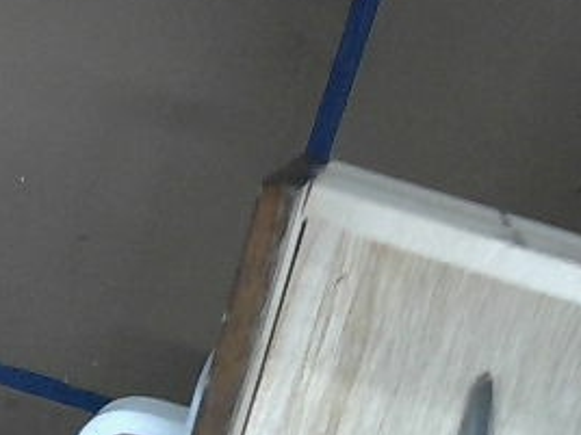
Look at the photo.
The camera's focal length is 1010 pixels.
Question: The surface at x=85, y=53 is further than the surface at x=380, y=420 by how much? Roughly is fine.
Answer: roughly 10cm

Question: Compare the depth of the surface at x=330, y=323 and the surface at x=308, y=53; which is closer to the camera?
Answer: the surface at x=330, y=323

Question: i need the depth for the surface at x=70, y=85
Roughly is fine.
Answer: roughly 41cm

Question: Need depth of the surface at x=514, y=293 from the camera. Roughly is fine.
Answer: roughly 30cm

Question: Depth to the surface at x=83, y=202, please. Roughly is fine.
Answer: roughly 42cm

